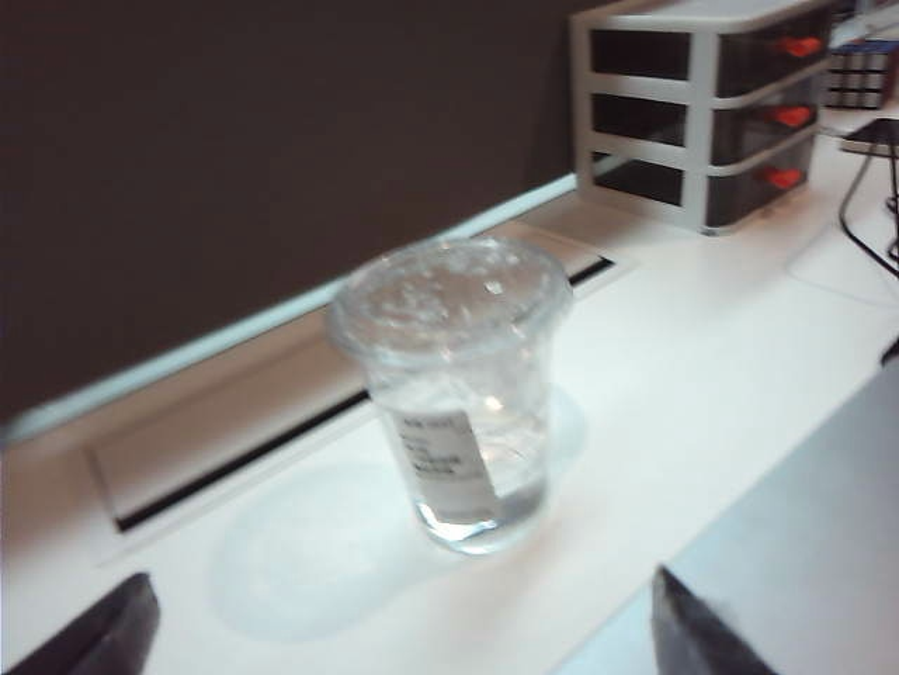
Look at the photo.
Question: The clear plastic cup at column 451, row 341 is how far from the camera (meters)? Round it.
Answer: 0.22

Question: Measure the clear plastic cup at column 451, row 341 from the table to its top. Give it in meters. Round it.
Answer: 0.12

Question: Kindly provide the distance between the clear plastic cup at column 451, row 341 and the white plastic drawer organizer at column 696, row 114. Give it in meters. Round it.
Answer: 0.35

